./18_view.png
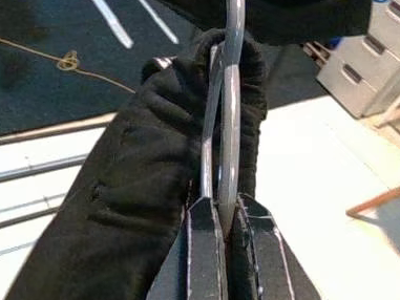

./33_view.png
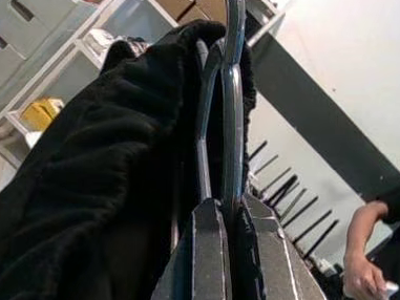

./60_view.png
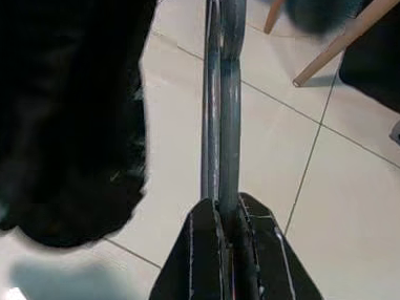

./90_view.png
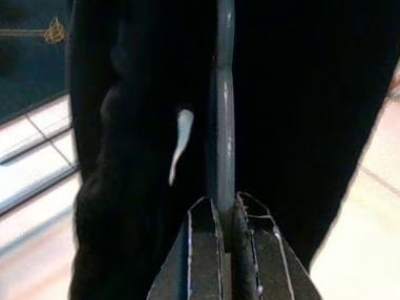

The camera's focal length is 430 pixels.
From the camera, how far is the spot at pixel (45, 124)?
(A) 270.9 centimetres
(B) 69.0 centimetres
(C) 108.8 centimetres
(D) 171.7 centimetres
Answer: C
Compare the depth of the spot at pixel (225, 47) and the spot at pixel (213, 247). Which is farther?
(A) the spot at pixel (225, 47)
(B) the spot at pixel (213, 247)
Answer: A
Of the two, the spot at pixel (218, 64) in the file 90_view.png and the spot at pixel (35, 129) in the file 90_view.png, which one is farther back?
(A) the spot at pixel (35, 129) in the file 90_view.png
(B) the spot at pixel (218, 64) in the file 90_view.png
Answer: A
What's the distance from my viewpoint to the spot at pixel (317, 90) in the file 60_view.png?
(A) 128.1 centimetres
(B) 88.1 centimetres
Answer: A
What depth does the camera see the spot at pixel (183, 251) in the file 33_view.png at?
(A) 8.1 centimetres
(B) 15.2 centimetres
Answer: A
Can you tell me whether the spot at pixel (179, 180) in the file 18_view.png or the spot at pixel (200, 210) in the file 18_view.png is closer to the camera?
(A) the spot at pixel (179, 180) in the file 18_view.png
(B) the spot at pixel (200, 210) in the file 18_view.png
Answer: B
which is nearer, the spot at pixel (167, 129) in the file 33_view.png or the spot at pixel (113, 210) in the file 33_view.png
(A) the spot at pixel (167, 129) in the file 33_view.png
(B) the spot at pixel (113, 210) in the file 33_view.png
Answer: B
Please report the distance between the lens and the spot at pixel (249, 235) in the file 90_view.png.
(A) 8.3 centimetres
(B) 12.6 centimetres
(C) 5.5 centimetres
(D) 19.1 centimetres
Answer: A
